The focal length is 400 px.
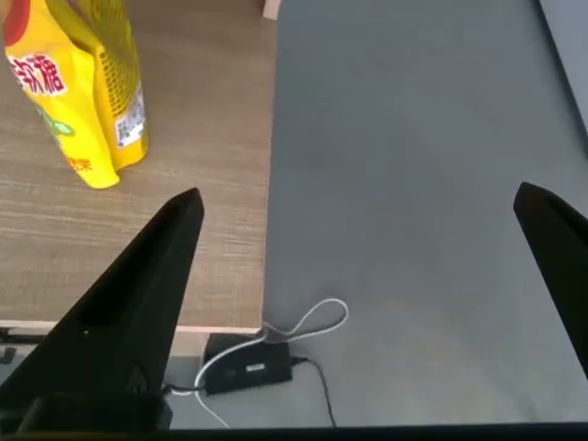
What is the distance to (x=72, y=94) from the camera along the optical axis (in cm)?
24.0

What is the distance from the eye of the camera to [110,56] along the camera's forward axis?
23.6cm

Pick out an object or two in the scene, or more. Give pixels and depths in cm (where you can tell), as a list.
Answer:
- power adapter (248,364)
- candy bag (76,86): 23.4 cm

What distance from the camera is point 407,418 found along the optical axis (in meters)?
1.094

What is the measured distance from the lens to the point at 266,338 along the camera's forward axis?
108.2 centimetres

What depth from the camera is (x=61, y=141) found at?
283mm

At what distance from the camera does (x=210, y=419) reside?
0.977 m

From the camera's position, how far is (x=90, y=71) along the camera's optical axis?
0.741 ft

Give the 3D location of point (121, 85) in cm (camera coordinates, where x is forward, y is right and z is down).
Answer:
(26.1, -10.8, -8.6)

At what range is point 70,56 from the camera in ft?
0.710

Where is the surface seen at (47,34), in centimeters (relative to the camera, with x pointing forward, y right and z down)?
(20.5, -12.1, -9.1)
